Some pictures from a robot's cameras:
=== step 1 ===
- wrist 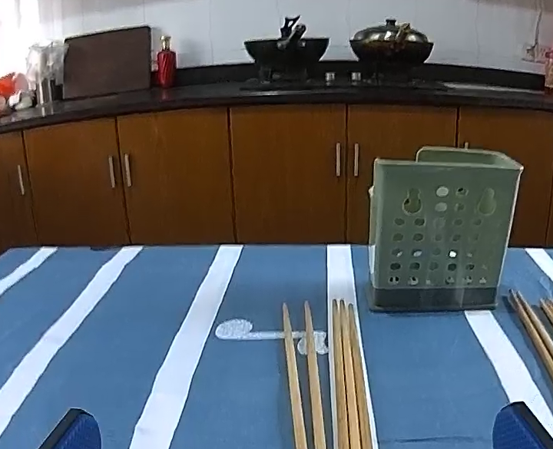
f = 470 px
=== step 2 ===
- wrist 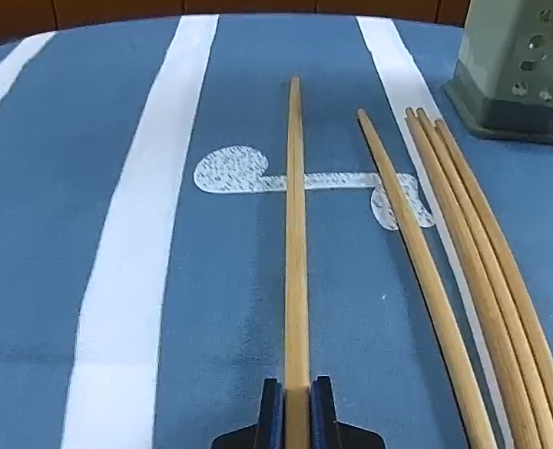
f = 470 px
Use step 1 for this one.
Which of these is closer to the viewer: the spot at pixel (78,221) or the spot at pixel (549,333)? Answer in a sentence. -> Comparing the spot at pixel (78,221) and the spot at pixel (549,333), the smaller distance from the camera belongs to the spot at pixel (549,333).
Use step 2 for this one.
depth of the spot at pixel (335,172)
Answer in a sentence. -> The distance from the camera to the spot at pixel (335,172) comes out to 0.207 metres.
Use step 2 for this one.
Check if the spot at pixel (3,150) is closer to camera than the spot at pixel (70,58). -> Yes
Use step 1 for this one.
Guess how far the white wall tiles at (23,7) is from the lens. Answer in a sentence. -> The photo places the white wall tiles at (23,7) at a depth of 1.901 metres.
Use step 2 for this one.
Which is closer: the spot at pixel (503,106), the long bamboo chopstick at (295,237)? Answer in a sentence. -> Of the spot at pixel (503,106) and the long bamboo chopstick at (295,237), nearest the camera position is the long bamboo chopstick at (295,237).
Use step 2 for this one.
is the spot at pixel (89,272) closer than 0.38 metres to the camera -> Yes
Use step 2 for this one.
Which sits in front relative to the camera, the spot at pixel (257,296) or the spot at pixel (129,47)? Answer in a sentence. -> Depth-wise, of the spot at pixel (257,296) and the spot at pixel (129,47), the nearer is the spot at pixel (257,296).
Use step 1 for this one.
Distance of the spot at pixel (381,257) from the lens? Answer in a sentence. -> The spot at pixel (381,257) appears at a camera distance of 0.416 metres.
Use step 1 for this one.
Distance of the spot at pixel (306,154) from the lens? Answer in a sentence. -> The spot at pixel (306,154) is at a depth of 1.556 metres.
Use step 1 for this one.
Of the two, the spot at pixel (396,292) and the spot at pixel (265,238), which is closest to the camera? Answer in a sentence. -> In the depth comparison of the spot at pixel (396,292) and the spot at pixel (265,238), the closer one is the spot at pixel (396,292).
